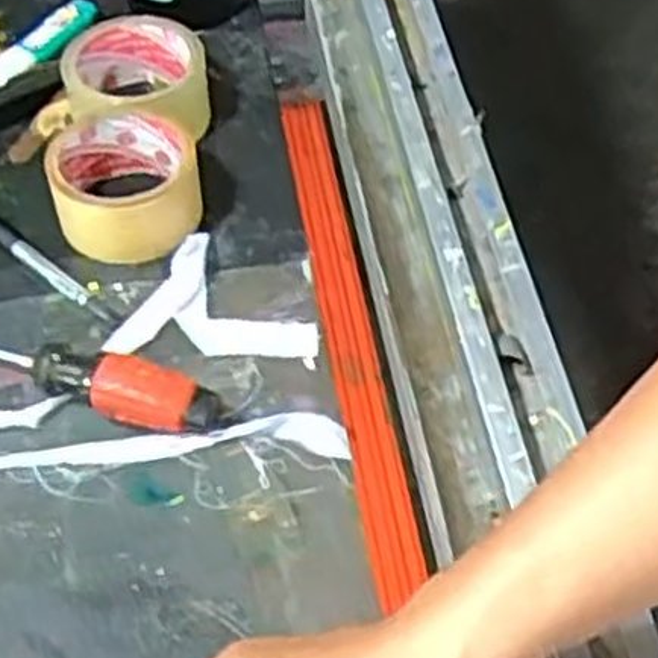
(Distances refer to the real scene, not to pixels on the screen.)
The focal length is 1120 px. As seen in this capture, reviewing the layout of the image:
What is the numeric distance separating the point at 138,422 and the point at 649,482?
0.296 meters

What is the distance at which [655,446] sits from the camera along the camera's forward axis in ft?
1.341

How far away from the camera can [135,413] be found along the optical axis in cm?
60.1

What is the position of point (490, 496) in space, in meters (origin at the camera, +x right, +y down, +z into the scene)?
(0.085, 0.089, 0.585)

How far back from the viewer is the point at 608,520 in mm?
407

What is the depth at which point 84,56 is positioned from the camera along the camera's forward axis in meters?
0.750

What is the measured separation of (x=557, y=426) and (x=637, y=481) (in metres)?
0.178

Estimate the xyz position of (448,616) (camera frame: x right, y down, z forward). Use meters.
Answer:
(0.046, 0.110, 0.418)

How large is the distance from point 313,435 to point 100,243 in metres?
0.187

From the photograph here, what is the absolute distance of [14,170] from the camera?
72.8 centimetres

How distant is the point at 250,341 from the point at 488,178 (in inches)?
7.01

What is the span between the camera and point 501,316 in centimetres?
66.0

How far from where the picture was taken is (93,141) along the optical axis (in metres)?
0.706

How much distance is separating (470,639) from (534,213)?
1.530 meters

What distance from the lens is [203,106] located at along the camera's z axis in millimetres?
758

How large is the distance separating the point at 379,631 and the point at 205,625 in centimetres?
13.6

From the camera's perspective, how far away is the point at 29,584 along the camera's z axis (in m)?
0.545

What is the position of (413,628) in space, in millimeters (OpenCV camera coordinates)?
(33, 116, 424)

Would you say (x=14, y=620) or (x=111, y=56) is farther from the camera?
(x=111, y=56)
